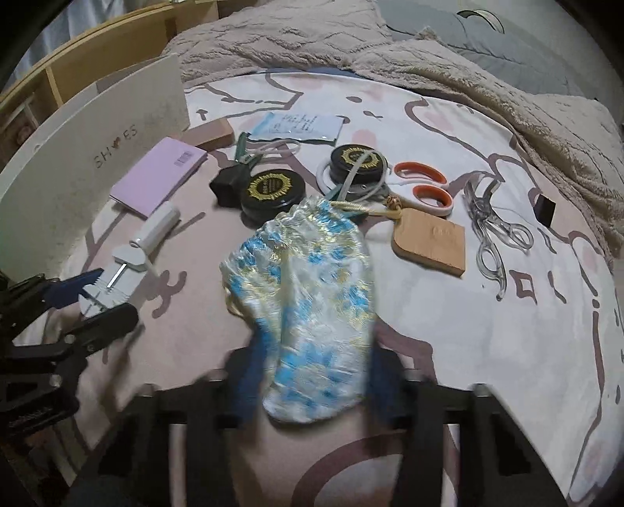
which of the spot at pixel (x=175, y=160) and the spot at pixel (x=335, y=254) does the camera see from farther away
The spot at pixel (x=175, y=160) is farther.
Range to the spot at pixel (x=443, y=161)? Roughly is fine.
0.21m or so.
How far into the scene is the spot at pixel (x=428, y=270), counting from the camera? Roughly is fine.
Approximately 0.14m.
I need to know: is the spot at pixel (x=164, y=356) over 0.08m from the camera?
yes
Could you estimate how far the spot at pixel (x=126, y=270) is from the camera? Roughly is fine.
I'd estimate 0.13m.
